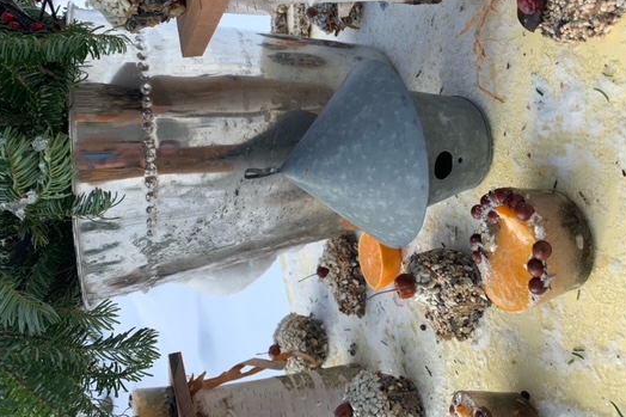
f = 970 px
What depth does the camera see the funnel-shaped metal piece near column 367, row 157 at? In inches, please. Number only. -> 25.6
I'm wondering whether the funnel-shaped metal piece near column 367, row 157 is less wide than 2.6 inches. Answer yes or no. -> no
